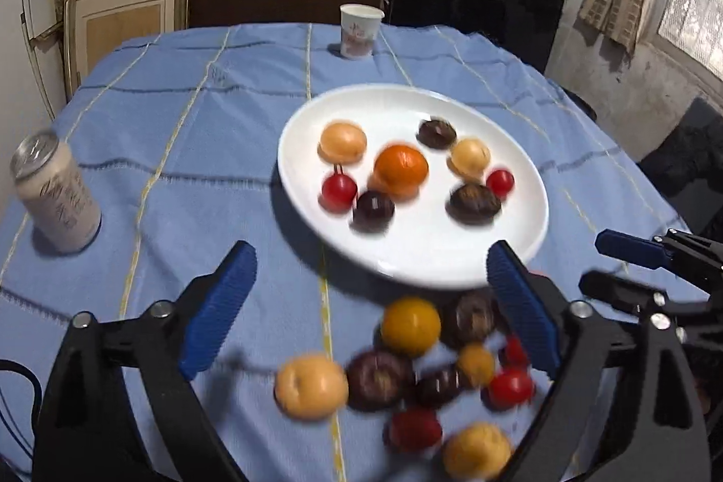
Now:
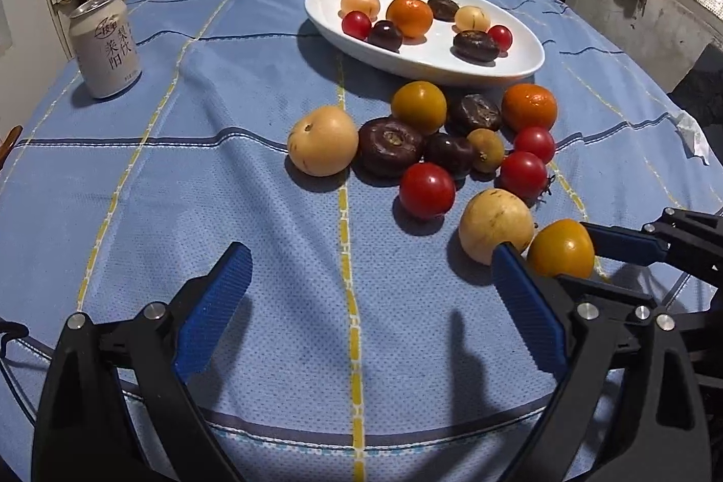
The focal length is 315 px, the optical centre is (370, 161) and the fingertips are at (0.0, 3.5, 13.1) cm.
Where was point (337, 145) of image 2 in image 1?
[327, 403]
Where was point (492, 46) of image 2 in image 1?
[492, 207]
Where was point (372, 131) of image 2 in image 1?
[362, 373]
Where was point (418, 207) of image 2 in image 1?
[406, 448]
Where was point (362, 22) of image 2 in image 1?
[346, 190]
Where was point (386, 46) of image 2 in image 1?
[374, 230]
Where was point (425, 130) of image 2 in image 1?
[415, 356]
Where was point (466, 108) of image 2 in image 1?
[460, 320]
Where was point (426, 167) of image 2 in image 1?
[415, 420]
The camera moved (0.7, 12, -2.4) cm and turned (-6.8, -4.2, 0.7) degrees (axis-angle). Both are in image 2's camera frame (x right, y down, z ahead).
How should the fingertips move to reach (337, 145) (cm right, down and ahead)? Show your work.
In image 1: (327, 403)
Lens distortion: too large to triangulate
Estimated depth: about 16.9 cm
Right of the camera = (x - centre x) * depth / focal length = (337 - 370) * 16.9 / 315 = -1.8 cm
Down from the camera = (y - centre y) * depth / focal length = (145 - 161) * 16.9 / 315 = -0.9 cm
From the fingertips = (right, down, depth) - fingertips = (-1.8, -0.9, 16.9) - (0.0, 3.5, 13.1) = (-1.8, -4.4, 3.8) cm
Is that point where the fingertips would close? no
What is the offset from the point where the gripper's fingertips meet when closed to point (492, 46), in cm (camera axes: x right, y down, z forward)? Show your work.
In image 1: (492, 207)
Lens distortion: too large to triangulate
Estimated depth: about 27.8 cm
Right of the camera: about 11.9 cm
Down from the camera: about -11.2 cm
From the fingertips = (right, down, depth) - fingertips = (11.9, -11.2, 27.8) - (0.0, 3.5, 13.1) = (11.9, -14.7, 14.7) cm
Is that point where the fingertips would close? no
